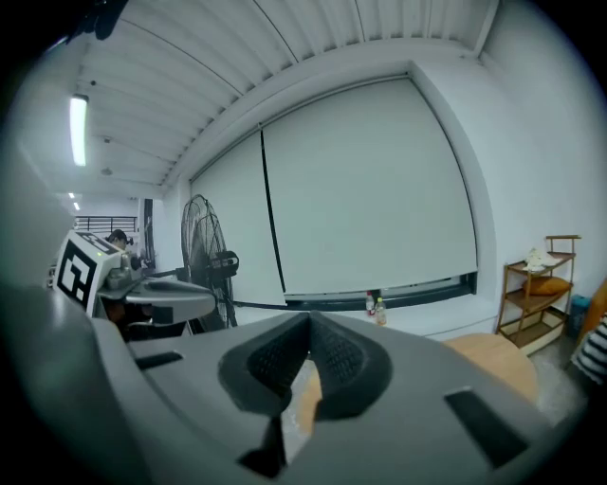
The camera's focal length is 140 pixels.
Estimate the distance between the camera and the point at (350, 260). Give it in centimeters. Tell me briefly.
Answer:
Estimated at 114.8 centimeters.
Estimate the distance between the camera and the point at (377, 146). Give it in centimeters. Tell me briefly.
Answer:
Estimated at 100.2 centimeters.
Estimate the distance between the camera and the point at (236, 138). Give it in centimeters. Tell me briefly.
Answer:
Estimated at 157.2 centimeters.
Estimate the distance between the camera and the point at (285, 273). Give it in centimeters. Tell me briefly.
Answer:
Estimated at 138.7 centimeters.
